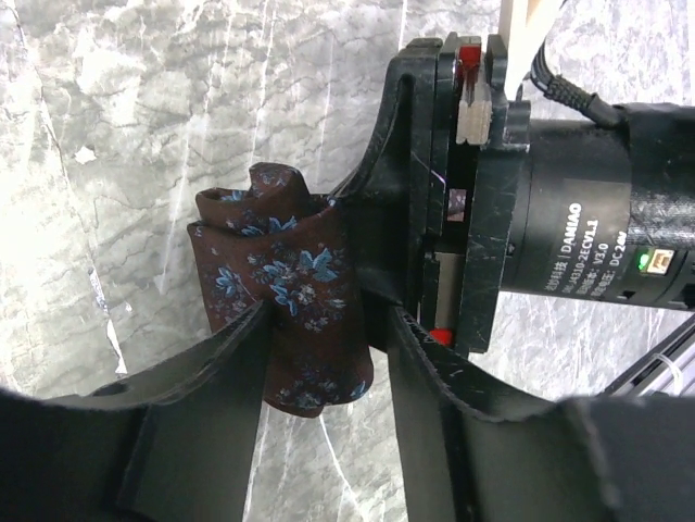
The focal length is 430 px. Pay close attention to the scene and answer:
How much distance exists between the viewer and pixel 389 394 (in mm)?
246

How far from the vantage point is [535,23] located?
0.316ft

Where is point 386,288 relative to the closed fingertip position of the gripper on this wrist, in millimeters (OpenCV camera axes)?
(20, -9, 0)

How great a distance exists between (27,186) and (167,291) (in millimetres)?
62

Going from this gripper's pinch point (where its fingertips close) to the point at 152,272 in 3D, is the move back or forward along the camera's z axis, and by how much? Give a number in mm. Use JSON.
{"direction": "forward", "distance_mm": 26}

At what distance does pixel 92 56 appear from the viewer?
0.525 feet

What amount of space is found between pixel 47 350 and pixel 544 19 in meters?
0.189

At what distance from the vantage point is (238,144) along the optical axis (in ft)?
0.631

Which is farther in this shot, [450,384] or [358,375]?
[358,375]

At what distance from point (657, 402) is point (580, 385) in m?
0.385

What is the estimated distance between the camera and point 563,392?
13.64 inches

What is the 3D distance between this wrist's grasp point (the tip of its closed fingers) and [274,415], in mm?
86

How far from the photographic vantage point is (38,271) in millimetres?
154

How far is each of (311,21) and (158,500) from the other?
0.699 ft

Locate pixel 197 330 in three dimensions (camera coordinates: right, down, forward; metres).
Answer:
(-0.065, 0.029, 0.186)

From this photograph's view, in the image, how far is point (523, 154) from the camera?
97 mm

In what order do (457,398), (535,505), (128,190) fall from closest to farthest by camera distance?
(535,505) → (457,398) → (128,190)

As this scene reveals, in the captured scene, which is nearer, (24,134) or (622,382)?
(24,134)

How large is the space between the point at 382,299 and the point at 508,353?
19.4cm

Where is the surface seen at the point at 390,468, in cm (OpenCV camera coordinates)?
(2.6, 12.1, 25.0)

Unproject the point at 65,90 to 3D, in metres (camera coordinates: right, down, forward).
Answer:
(-0.104, -0.064, 0.156)

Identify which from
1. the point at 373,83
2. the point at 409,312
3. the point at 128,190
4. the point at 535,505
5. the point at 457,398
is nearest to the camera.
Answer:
the point at 535,505

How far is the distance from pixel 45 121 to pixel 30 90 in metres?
0.011

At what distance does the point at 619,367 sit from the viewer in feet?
1.314

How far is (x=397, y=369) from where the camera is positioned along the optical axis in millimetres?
119

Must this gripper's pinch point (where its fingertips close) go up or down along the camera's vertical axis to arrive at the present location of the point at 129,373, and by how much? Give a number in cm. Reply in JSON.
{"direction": "down", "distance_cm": 2.7}

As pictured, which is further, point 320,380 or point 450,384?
point 320,380
